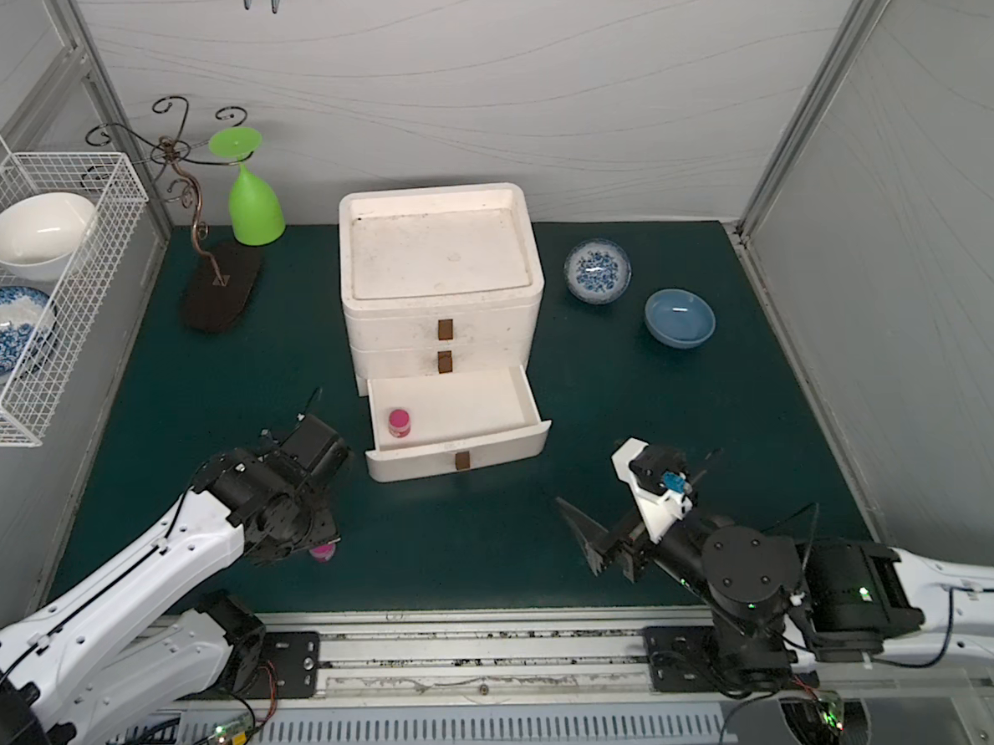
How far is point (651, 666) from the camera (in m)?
0.75
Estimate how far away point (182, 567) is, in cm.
49.0
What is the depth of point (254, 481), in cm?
56.1
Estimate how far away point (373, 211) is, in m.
0.91
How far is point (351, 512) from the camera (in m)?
0.86
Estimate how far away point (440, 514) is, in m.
0.87
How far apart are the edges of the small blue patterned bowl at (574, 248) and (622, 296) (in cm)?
12.2
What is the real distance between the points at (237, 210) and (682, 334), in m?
0.76
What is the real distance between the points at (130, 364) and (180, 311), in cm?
12.0
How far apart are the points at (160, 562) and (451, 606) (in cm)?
43.3
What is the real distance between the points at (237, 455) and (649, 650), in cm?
56.2
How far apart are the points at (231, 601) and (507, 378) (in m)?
0.52
